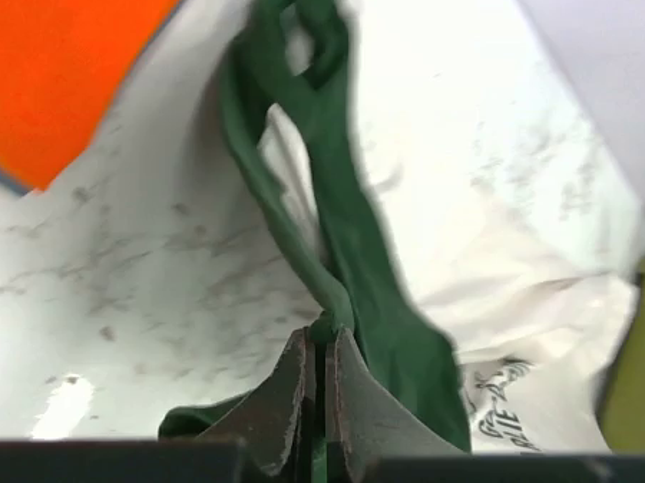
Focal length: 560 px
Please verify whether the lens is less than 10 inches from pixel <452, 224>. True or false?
False.
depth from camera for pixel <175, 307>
Around 369 millimeters.
